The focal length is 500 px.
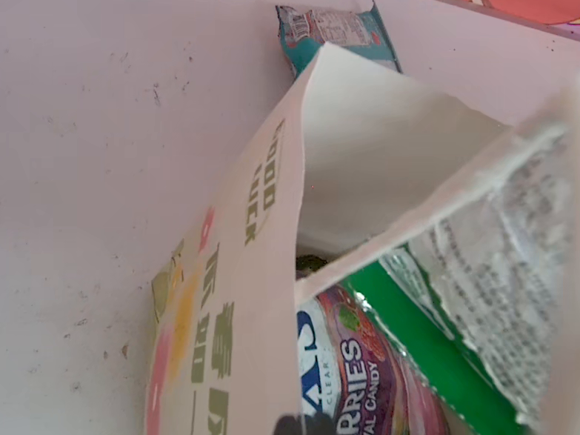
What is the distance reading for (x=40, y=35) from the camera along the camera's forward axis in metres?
0.408

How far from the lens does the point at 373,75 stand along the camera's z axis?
0.534 feet

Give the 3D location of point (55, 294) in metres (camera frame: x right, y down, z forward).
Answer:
(-0.160, 0.048, 0.348)

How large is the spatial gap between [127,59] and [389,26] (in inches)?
11.93

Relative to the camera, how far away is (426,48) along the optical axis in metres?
0.573

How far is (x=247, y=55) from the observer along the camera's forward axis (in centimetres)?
47.8

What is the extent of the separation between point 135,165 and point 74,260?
3.30 inches

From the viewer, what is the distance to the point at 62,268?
35.5cm

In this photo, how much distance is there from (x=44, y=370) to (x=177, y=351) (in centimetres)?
19.7

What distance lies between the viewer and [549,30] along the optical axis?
0.701 metres

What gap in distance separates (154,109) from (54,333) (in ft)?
0.600

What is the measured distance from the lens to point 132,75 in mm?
426

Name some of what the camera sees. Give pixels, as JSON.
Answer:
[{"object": "purple packet", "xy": [380, 407]}]

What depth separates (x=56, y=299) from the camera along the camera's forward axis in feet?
1.140

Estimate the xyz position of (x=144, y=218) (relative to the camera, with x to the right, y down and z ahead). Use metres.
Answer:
(-0.112, -0.001, 0.388)
